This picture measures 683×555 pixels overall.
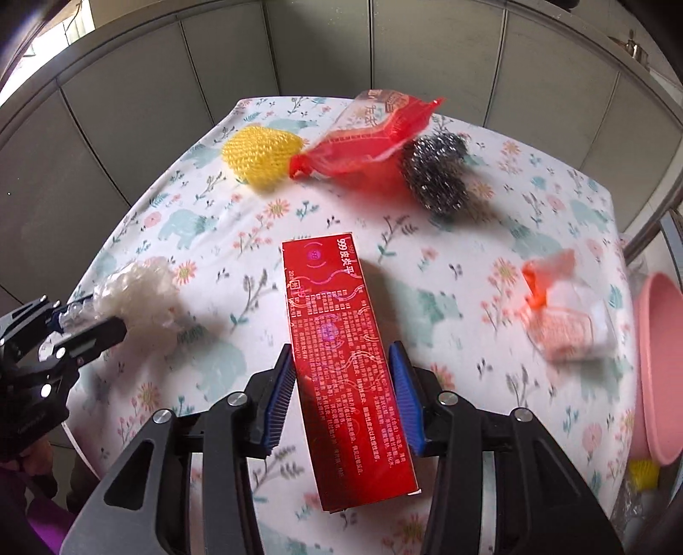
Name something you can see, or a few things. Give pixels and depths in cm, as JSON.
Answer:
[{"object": "red box", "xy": [342, 341], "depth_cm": 11.3}, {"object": "table", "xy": [490, 238], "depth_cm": 17.0}]

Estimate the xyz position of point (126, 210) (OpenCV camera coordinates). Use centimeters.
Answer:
(-53.5, -17.7, 47.3)

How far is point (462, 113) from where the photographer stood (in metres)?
0.667

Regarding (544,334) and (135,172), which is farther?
(135,172)

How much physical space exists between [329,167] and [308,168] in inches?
1.09

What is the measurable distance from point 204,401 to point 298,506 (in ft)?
0.252

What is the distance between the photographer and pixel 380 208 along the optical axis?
188 mm

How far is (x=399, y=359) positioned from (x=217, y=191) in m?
0.209

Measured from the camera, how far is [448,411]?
0.229 ft

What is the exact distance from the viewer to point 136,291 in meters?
0.116

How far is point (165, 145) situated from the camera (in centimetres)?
51.1

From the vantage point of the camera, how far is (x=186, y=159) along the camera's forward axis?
242 mm

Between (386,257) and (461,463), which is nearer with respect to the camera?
(461,463)

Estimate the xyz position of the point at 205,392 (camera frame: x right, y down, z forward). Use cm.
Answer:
(-7.8, 6.3, 12.6)

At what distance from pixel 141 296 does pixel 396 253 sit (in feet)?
0.523

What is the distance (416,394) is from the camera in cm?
8.0

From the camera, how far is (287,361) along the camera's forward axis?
105 mm

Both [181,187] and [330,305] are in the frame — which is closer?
[330,305]
